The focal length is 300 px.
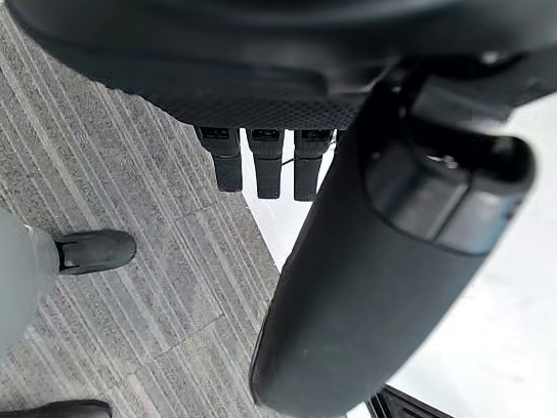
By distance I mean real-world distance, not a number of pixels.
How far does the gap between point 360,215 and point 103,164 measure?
602 mm

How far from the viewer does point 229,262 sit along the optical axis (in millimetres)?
634

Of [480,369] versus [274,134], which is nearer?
[274,134]

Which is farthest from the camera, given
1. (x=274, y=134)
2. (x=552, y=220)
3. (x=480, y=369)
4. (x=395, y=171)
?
(x=480, y=369)

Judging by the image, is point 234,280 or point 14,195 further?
point 234,280

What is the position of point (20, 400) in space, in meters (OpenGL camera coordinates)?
(-0.402, -0.299, -0.474)

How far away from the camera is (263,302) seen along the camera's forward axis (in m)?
0.66

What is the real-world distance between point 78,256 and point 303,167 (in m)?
0.51

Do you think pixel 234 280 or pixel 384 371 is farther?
pixel 234 280

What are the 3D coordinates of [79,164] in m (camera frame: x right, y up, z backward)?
(-0.339, 0.076, -0.534)

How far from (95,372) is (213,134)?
1.899 feet

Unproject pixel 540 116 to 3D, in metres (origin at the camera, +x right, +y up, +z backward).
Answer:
(0.171, 0.060, -0.194)

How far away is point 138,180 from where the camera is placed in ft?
1.87

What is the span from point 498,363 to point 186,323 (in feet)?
1.63

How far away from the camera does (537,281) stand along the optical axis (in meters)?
0.24

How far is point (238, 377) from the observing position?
0.62 meters

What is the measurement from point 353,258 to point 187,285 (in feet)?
1.95

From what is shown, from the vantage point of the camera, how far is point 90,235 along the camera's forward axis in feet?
1.71

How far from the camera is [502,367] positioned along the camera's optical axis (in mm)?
298

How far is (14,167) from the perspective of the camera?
19.54 inches

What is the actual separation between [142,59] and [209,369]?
25.66 inches

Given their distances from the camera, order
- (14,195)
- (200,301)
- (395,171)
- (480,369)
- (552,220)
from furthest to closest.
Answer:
(200,301)
(14,195)
(480,369)
(552,220)
(395,171)

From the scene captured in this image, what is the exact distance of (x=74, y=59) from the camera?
51 millimetres
